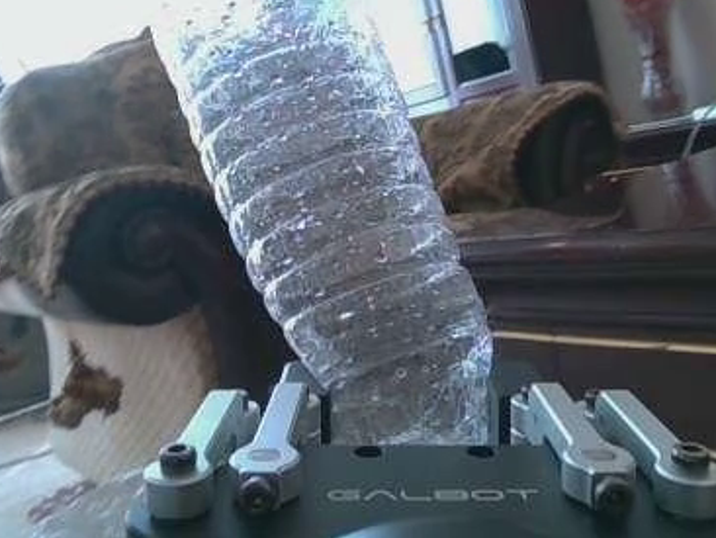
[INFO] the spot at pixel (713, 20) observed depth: 8.7 ft
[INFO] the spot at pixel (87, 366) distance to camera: 3.4 ft
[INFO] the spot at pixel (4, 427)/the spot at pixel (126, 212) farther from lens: the spot at pixel (4, 427)
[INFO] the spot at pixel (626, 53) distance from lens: 9.7 ft
